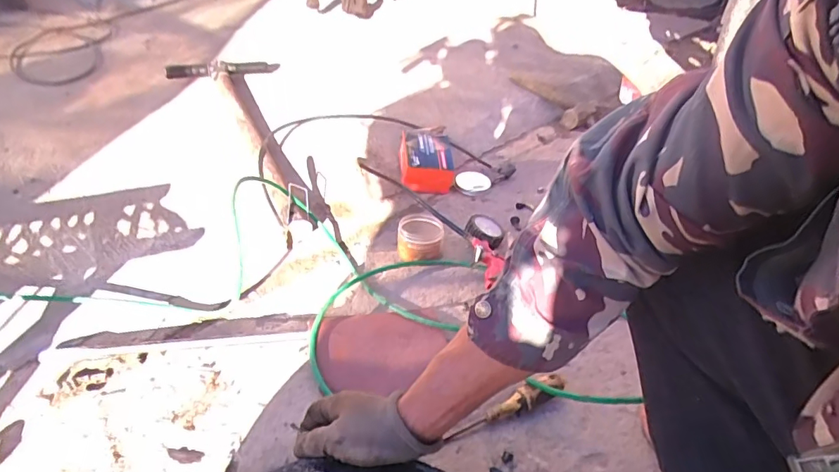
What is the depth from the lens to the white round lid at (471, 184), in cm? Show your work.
Edges: (454, 183), (491, 183)
Physical span across the view ≈ 8.8 cm
Span in the image = 491 − 454 = 37 px
Focal length ≈ 490 px
Distance from the camera = focal length × physical span ÷ span in the image = 490 × 8.8 ÷ 37 = 116.5 cm
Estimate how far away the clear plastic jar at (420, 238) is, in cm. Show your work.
Edges: (397, 237), (444, 237)
Physical span across the view ≈ 9.0 cm
Span in the image = 444 − 397 = 47 px
Distance from the camera = focal length × physical span ÷ span in the image = 490 × 9.0 ÷ 47 = 93.8 cm
